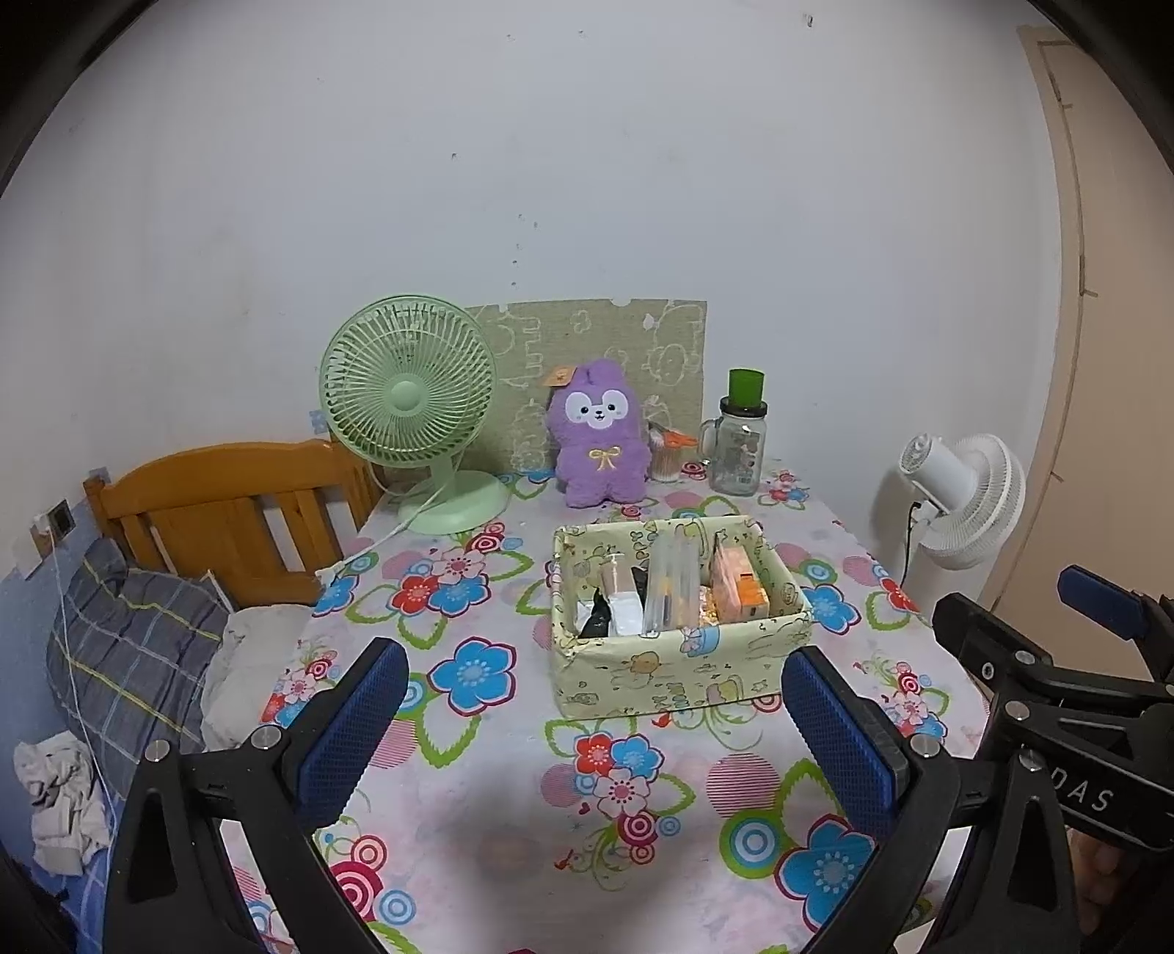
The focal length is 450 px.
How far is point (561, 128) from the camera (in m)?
0.490
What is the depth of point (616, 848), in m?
0.245
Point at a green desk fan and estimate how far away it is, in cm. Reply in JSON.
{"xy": [405, 376], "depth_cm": 44.9}
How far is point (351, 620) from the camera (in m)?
0.446
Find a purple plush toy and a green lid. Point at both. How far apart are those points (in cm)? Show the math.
Purple plush toy: at (596, 422), depth ≈ 62.9 cm
Green lid: at (743, 382), depth ≈ 59.5 cm
Difference in the image plane ≈ 21.5 cm
Depth difference = 62.9 − 59.5 = 3.4 cm
Distance = √(difference in the image plane² + depth difference²) = √(21.5² + 3.4²) = 21.8 cm
